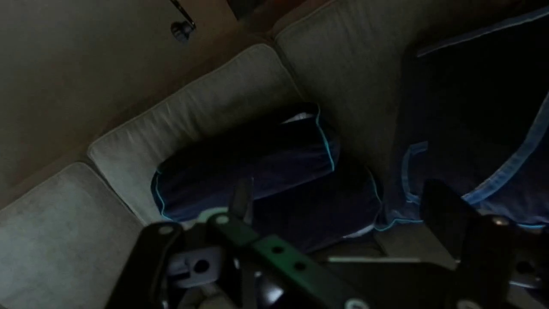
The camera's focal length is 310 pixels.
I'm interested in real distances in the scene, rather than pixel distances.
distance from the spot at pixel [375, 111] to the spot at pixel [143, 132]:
58 cm
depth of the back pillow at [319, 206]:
71 cm
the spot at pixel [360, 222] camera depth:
72 cm
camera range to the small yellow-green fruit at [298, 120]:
can't see any small yellow-green fruit
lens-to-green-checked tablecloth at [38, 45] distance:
can't see any green-checked tablecloth
